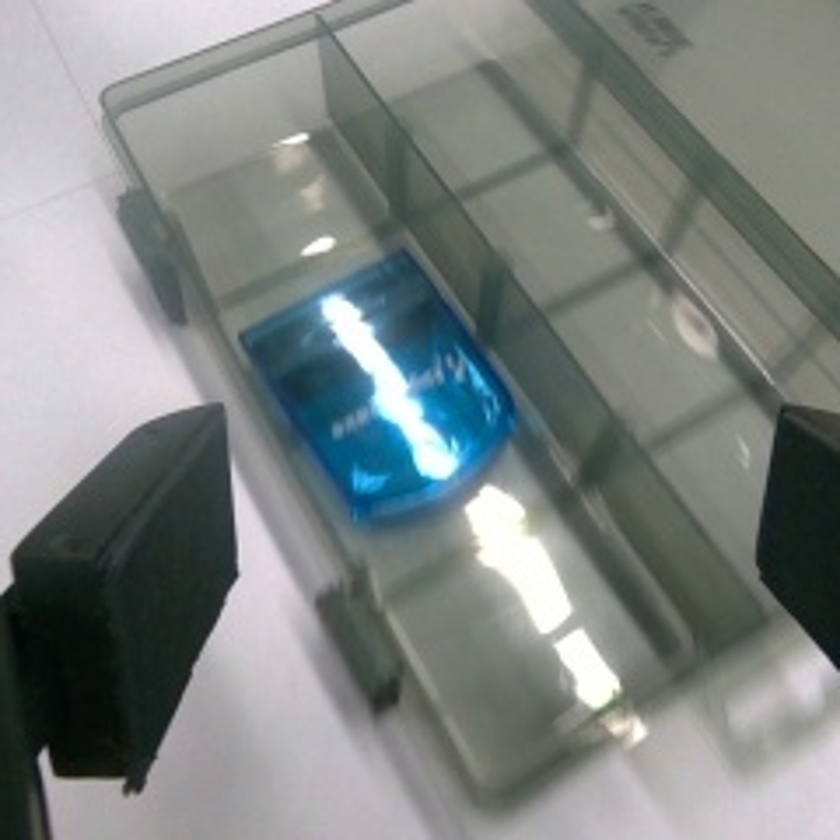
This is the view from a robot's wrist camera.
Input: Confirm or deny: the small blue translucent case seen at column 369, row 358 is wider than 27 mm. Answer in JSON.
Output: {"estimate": true}
